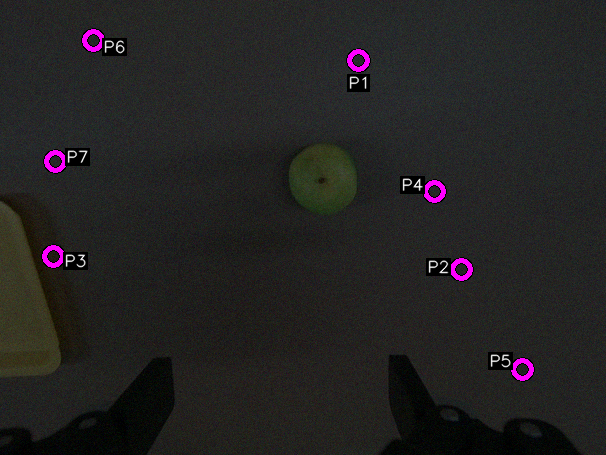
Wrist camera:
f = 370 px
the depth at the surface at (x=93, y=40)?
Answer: 420 millimetres
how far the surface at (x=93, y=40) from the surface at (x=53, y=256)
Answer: 290 millimetres
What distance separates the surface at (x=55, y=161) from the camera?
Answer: 465 millimetres
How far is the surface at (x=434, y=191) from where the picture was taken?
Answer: 448 millimetres
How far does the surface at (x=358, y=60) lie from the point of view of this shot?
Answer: 409 millimetres
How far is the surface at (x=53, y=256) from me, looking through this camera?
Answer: 506 millimetres
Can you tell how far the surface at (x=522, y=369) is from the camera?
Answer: 513 millimetres
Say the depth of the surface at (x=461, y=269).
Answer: 475 millimetres
